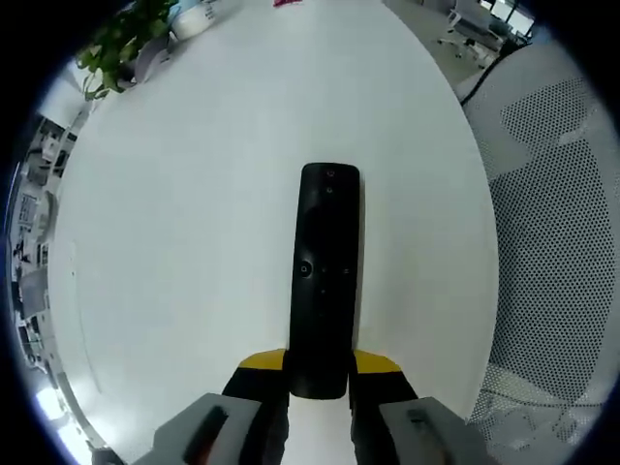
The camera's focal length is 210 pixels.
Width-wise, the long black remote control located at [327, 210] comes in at 3 centimeters.
